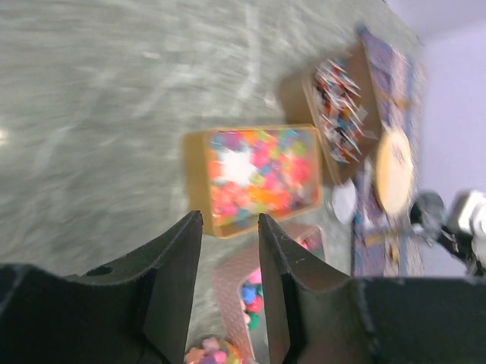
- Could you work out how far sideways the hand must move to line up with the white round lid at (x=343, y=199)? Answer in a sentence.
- The lateral move that lines the hand up with the white round lid at (x=343, y=199) is 7.5 inches right.
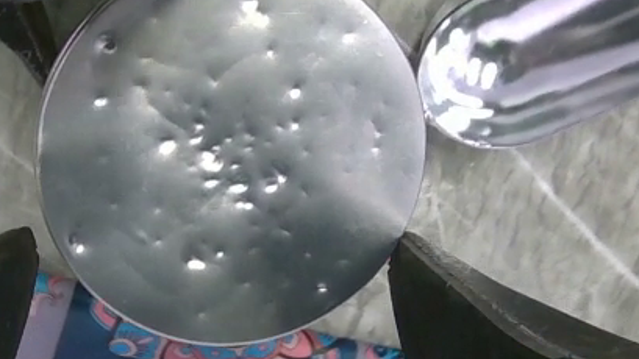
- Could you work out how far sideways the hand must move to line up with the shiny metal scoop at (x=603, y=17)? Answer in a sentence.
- The lateral move that lines the hand up with the shiny metal scoop at (x=603, y=17) is 4.7 inches right.
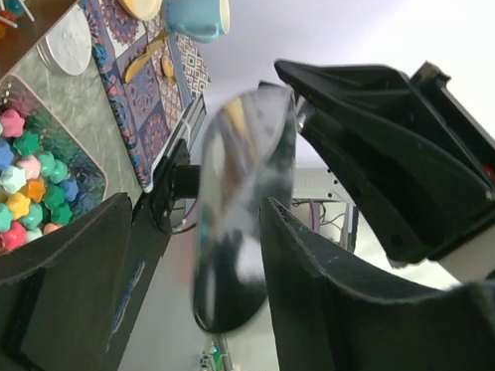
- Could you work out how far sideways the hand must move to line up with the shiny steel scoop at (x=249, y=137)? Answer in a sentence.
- The lateral move that lines the hand up with the shiny steel scoop at (x=249, y=137) is 0.8 inches right.
